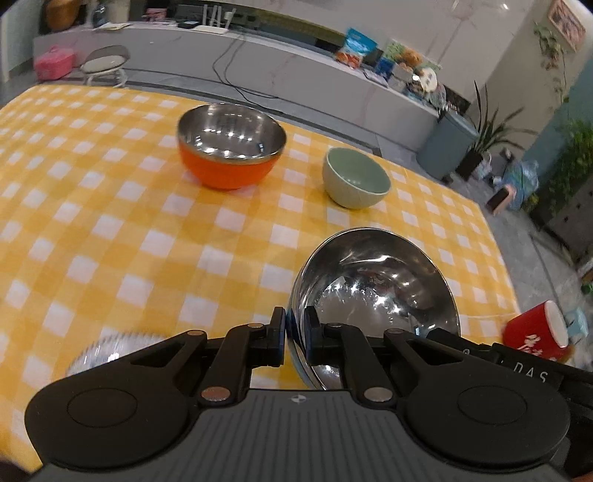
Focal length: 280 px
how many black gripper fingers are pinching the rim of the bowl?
two
How far does the spot at (535, 243) sit from the spot at (153, 71)? Answer in cm.
308 cm
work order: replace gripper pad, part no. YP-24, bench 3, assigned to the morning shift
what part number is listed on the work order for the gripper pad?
YP-24
Judging by depth only, is the spot at (535, 243) nearer to the viewer than the grey bin at (444, 144)? Write 1 for yes and 0 for no.
0
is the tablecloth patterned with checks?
yes, it's checked
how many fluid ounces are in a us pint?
there are 16 us fluid ounces in a us pint.
I need the actual distance from the spot at (130, 256) to the grey bin at (444, 144), not the on-screen one. Answer in cm.
161 cm
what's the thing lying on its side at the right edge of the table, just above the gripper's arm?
it's a red cup with white markings.
